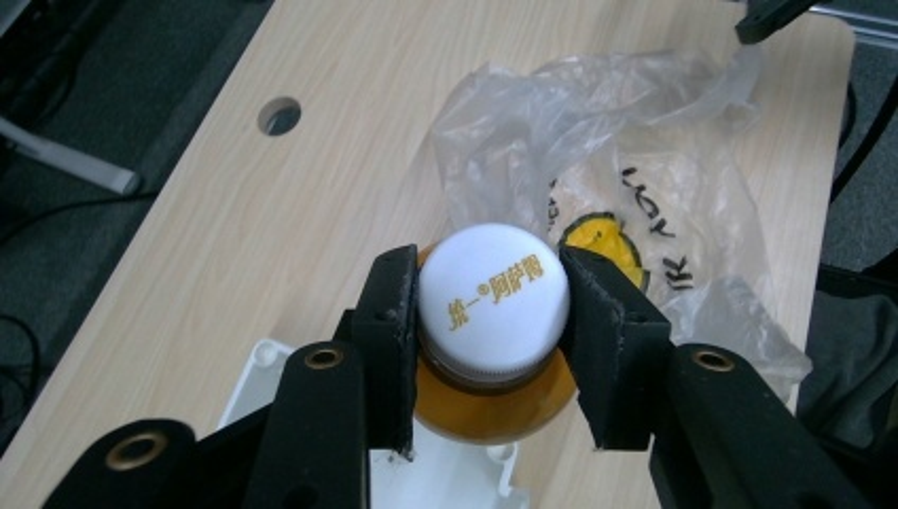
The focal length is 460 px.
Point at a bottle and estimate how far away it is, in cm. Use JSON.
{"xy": [496, 387], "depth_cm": 9.7}
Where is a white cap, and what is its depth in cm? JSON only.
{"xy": [494, 302], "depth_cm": 9.1}
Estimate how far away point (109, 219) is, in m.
1.322
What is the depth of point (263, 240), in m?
0.440
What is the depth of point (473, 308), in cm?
9.1
